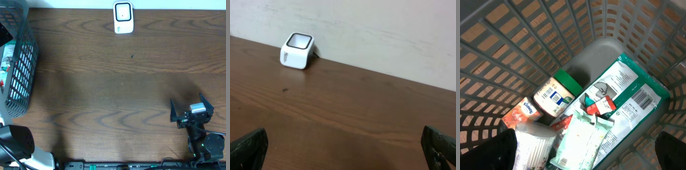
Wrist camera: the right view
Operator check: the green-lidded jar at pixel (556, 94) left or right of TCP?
Pretty sure it's left.
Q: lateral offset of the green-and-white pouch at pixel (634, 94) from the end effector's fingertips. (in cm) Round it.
Close to 10 cm to the right.
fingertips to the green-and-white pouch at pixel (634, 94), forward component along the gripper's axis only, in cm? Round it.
Still 21 cm.
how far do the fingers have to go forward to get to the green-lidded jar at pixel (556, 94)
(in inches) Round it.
Looks like 7 in.
